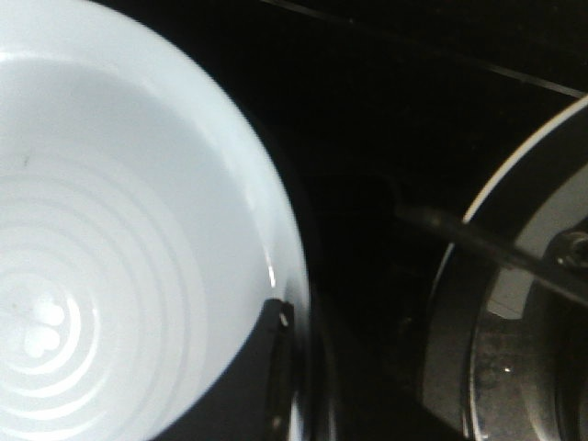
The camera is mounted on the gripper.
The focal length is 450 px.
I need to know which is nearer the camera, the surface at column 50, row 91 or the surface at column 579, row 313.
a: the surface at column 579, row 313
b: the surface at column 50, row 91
a
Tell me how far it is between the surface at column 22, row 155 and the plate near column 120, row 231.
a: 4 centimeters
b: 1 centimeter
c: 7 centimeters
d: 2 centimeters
a
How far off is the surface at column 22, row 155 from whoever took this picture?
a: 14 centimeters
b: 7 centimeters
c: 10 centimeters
a
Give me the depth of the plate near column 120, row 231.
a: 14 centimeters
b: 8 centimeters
a
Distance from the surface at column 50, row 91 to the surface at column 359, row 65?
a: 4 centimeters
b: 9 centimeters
b
